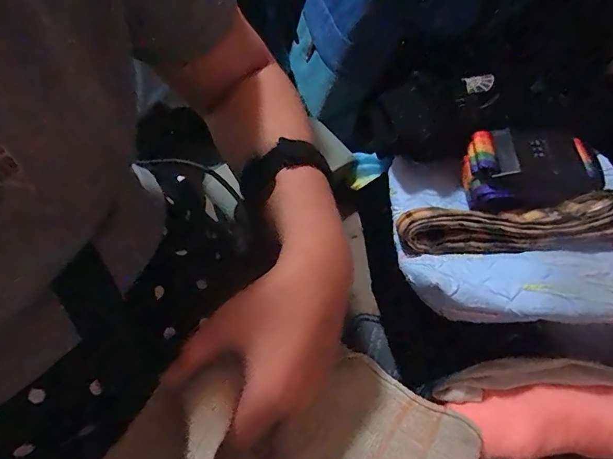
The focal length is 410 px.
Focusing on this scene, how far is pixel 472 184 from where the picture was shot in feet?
1.158

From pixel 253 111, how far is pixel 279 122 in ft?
0.082

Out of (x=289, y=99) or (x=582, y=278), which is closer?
(x=582, y=278)

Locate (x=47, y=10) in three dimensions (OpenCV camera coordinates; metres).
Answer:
(-0.165, -0.141, 0.270)

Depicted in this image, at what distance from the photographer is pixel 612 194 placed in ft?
1.011

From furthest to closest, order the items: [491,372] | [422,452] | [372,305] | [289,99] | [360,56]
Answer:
1. [360,56]
2. [372,305]
3. [289,99]
4. [491,372]
5. [422,452]

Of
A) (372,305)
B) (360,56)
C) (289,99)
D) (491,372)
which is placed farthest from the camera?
(360,56)

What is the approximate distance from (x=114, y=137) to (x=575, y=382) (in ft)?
1.238

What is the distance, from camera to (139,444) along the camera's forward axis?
0.848ft

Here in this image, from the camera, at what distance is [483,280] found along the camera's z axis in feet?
0.910

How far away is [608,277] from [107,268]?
33.2cm

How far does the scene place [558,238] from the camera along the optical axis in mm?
299

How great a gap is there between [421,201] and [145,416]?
288mm

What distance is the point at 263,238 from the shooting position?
12.55 inches

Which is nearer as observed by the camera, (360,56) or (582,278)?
(582,278)

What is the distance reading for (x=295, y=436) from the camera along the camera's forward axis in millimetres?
256

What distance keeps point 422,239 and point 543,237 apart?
0.088 m

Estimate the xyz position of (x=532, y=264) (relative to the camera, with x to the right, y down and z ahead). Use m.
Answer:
(0.162, 0.025, 0.286)

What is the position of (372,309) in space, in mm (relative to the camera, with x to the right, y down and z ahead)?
(66, 79, 403)

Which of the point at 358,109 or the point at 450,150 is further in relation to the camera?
the point at 358,109

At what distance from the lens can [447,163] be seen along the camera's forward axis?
1.382 feet

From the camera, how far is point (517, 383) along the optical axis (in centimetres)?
28.3
